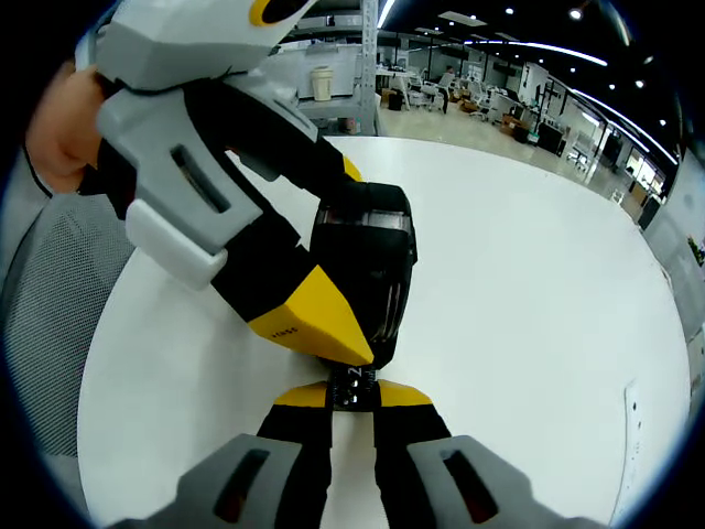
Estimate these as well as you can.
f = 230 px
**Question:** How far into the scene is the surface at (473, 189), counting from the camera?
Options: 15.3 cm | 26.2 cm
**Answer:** 26.2 cm

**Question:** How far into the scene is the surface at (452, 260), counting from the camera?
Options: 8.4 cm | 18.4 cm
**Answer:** 18.4 cm

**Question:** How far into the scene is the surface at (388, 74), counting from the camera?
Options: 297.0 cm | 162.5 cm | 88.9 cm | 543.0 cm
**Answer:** 297.0 cm

